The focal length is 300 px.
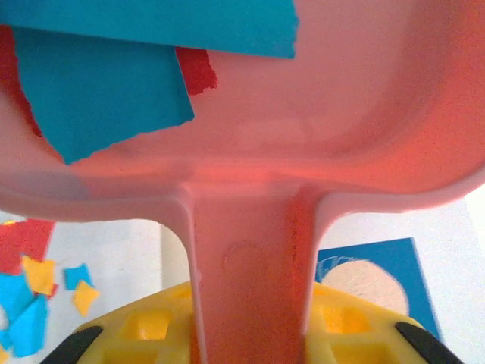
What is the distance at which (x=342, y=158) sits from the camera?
8.7cm

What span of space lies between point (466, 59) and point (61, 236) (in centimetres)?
55.4

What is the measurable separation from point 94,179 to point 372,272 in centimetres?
86.4

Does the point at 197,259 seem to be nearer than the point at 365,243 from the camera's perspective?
Yes

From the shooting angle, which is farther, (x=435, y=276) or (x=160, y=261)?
(x=160, y=261)

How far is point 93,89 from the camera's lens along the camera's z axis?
7.9cm

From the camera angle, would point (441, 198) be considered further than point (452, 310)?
No

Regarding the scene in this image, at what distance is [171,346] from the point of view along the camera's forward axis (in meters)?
0.058

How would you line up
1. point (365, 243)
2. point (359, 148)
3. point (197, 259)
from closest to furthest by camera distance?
1. point (197, 259)
2. point (359, 148)
3. point (365, 243)

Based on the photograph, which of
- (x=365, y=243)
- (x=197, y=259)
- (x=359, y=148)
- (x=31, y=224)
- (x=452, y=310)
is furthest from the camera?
(x=365, y=243)

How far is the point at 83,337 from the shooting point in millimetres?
59

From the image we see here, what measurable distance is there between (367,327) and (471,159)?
1.75 inches

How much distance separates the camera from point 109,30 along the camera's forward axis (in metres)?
0.076

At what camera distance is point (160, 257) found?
897mm

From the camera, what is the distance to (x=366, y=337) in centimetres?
5.9

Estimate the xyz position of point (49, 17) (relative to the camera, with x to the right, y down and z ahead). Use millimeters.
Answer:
(-48, -41, 73)

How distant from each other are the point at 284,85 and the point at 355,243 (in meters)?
0.843

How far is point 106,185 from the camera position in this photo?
0.065 metres

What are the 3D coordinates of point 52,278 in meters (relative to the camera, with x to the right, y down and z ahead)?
(-0.290, 0.148, 0.449)

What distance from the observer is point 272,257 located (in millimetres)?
63

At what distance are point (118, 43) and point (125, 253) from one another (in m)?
0.682

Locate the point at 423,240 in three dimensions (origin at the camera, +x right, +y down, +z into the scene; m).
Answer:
(0.466, 0.151, 0.763)

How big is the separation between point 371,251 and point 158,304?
85.4 cm
